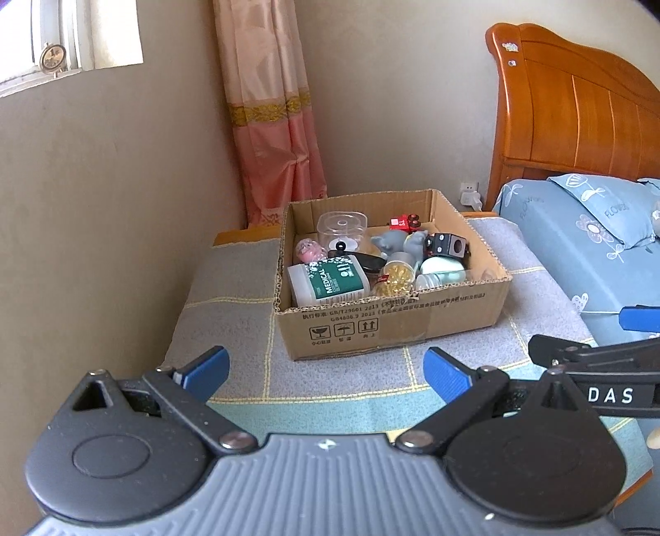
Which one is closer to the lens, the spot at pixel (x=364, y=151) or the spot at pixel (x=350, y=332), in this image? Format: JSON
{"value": "spot at pixel (x=350, y=332)"}
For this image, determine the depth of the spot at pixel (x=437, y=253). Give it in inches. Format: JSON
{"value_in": 14.8}
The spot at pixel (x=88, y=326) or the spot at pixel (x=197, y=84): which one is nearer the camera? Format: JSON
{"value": "spot at pixel (x=88, y=326)"}
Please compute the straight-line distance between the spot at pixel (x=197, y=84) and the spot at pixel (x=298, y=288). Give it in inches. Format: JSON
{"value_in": 22.0}
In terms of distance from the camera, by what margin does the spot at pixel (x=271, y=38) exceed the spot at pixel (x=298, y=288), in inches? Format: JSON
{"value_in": 8.8}
